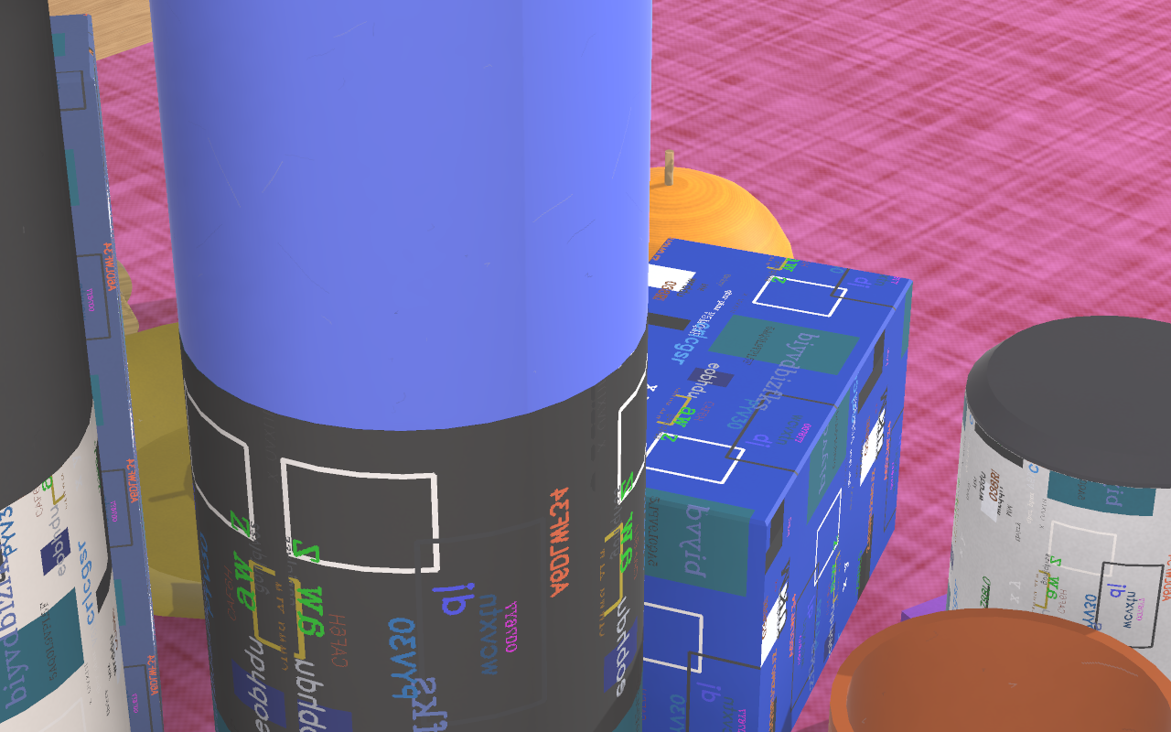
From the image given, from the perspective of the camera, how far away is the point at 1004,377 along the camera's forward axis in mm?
512

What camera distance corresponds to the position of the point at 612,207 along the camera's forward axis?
0.43 meters

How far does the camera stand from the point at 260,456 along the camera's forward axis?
441 millimetres

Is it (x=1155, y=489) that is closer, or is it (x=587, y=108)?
(x=587, y=108)

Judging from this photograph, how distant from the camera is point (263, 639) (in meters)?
0.46

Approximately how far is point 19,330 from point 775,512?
0.20 metres

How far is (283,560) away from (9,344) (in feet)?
0.25

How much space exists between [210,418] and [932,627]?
14.8cm

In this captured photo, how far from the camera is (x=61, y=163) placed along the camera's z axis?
409 millimetres

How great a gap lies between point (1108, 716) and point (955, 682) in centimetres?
3.1

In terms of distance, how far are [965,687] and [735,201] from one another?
242 millimetres

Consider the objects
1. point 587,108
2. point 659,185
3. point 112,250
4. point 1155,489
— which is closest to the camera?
point 587,108

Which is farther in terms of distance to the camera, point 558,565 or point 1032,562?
point 1032,562

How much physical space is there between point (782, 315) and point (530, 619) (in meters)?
0.19

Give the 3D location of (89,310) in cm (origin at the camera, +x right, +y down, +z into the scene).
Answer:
(-10.5, -1.2, 52.5)

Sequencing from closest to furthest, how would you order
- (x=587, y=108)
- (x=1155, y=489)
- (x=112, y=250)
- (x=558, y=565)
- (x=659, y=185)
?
(x=587, y=108)
(x=558, y=565)
(x=1155, y=489)
(x=112, y=250)
(x=659, y=185)

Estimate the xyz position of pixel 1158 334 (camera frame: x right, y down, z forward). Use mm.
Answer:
(122, -7, 528)

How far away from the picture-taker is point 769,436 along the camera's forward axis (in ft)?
1.89

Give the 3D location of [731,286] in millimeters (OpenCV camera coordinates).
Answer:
(38, -20, 640)

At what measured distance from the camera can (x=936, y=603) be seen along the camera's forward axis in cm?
60.7

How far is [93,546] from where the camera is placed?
1.434 feet

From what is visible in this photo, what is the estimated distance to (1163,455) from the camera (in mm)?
485
